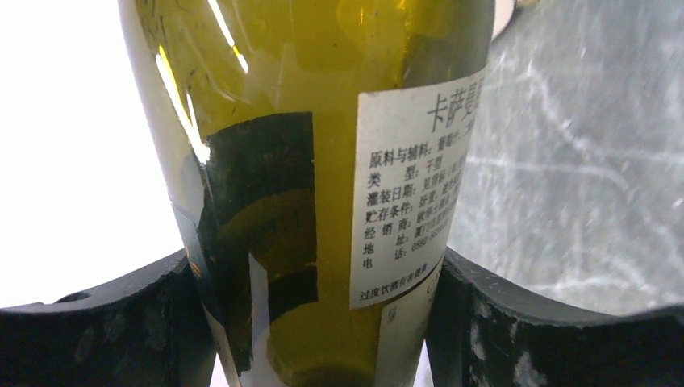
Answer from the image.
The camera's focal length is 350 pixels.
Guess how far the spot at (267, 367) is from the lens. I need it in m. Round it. 0.08 metres
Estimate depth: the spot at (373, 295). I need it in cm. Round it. 7 centimetres
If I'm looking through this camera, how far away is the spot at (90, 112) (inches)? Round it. 18 inches
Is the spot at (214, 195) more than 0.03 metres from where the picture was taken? yes
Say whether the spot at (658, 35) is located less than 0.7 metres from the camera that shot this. yes
